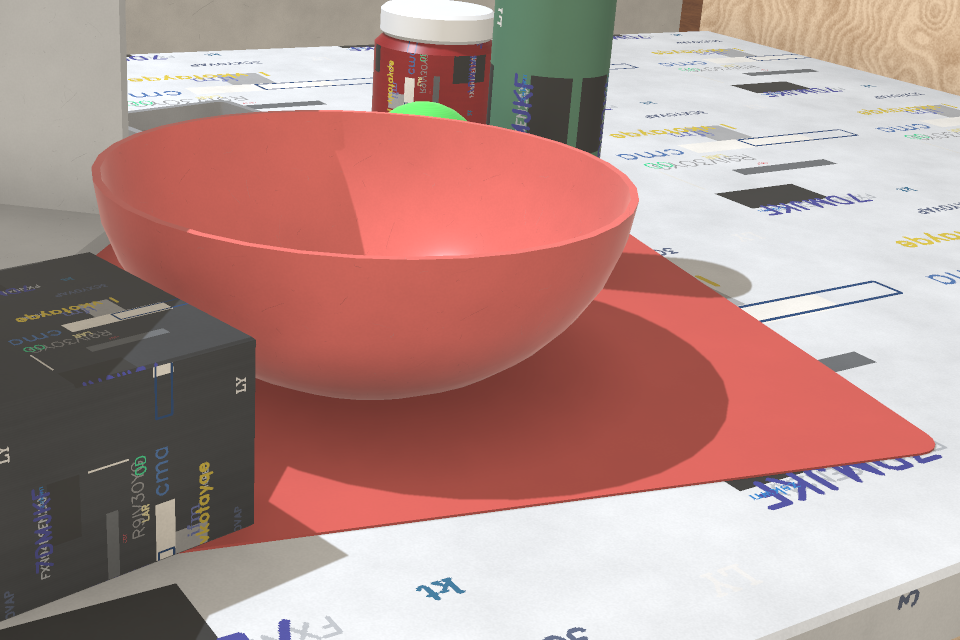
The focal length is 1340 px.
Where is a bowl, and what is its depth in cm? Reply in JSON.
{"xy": [373, 211], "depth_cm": 58.1}
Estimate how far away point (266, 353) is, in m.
0.431
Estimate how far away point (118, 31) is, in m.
0.597
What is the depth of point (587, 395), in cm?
49.5
